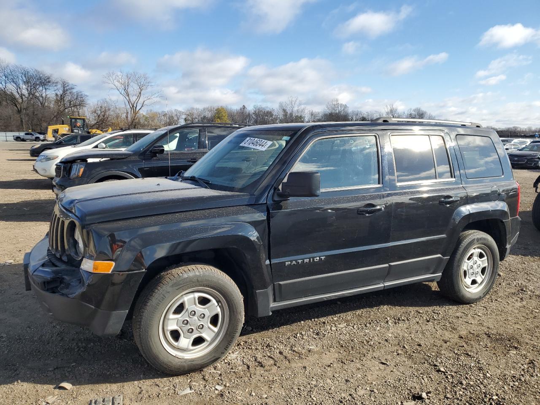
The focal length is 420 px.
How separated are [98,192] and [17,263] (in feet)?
9.79

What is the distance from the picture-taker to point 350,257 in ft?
12.5

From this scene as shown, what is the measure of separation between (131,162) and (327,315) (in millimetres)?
5541

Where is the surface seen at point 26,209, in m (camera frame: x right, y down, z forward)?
(-5.66, 0.15, 9.87)

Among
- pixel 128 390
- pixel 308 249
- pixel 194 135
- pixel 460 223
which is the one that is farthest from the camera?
pixel 194 135

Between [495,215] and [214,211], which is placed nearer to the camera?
[214,211]

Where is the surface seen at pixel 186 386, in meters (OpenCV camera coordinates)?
(-0.62, 1.35, 3.12)

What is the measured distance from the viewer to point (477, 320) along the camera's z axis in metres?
4.29

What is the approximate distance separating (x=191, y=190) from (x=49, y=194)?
34.0 feet

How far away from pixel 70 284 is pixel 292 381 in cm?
179

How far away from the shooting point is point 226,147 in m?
4.43

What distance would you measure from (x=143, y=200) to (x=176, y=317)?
931 mm

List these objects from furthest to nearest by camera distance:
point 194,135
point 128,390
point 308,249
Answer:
point 194,135
point 308,249
point 128,390

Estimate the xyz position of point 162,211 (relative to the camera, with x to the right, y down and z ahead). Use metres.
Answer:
(-0.80, 0.06, 3.14)

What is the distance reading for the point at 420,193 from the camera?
13.7 ft

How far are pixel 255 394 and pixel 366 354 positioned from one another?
1.08m

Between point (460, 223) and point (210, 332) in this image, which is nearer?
point (210, 332)

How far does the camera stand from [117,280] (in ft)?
9.63

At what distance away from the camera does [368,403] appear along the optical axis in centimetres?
290

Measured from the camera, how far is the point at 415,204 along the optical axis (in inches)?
162

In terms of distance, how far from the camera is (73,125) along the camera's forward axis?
180 feet

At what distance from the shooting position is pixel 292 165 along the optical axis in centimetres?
366

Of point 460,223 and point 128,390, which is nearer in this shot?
point 128,390
